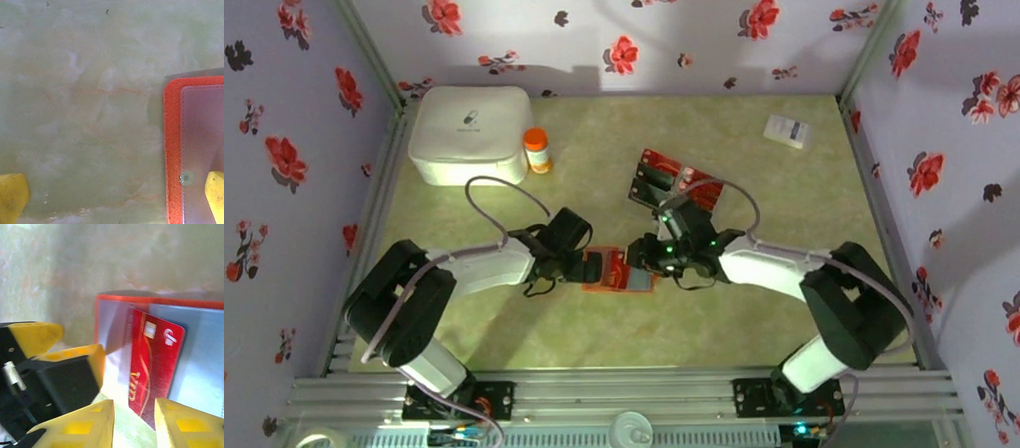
The forward offset of the red card at (155,359) from the gripper's fingertips along the gripper's axis is 4.6 centimetres.
Taken left-right from the claw, the red card at (155,359) is located 1.6 centimetres to the right.
